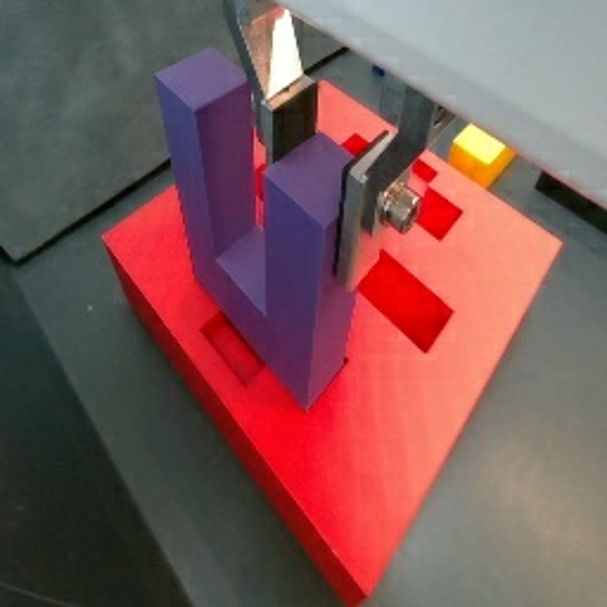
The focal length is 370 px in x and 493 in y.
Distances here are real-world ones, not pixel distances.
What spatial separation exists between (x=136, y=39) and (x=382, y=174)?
33.8 centimetres

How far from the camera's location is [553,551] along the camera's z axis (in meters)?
0.217

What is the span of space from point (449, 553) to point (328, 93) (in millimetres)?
294

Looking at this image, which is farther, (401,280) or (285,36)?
(401,280)

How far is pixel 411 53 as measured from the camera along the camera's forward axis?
6.3cm

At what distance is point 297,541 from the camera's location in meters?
0.215

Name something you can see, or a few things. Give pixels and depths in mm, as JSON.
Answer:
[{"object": "red board", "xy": [359, 475], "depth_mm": 182}]

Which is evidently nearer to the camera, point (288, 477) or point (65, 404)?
point (288, 477)

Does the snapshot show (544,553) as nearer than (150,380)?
Yes

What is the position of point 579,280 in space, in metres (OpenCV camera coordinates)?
(0.244, -0.016, 0.317)

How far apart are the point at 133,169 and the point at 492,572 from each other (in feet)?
1.209

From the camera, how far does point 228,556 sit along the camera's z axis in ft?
0.692

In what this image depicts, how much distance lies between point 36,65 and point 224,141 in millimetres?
251

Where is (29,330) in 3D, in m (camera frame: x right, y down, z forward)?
(-0.189, 0.013, 0.261)

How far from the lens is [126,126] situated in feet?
1.137

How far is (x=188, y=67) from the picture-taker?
0.163m

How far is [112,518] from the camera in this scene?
19.4 centimetres

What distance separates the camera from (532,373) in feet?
0.896
